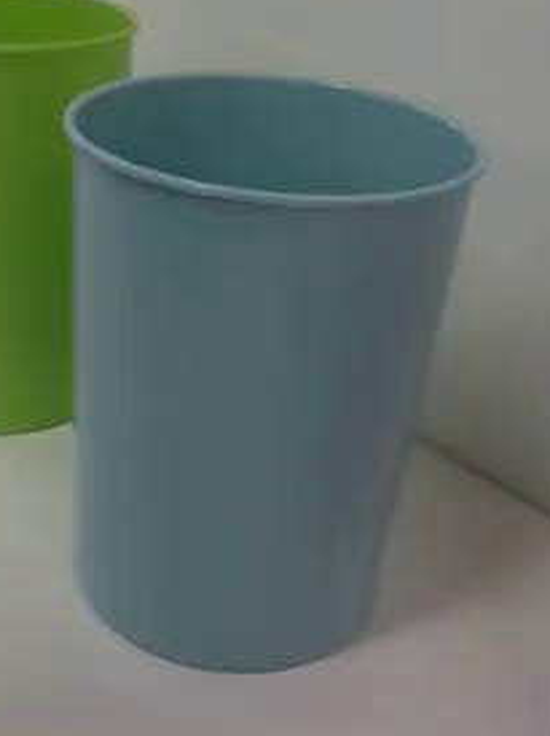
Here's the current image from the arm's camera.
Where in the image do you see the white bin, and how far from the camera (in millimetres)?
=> no white bin in view
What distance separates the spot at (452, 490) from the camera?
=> 612 mm
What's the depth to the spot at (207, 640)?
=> 456 mm
